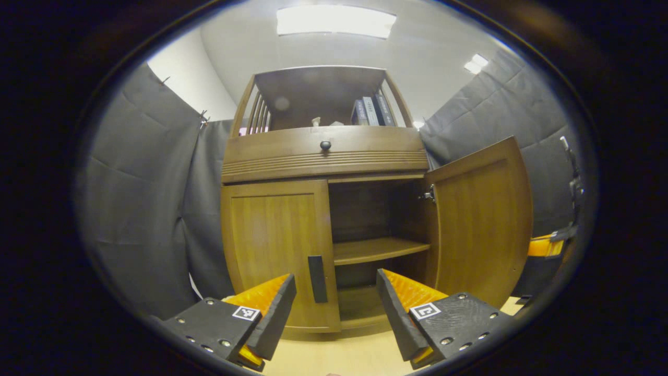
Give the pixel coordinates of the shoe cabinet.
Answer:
[323, 157]

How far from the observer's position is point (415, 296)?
7.9 cm

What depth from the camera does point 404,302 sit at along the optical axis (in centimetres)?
7.6

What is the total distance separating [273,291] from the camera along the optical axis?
9.8cm
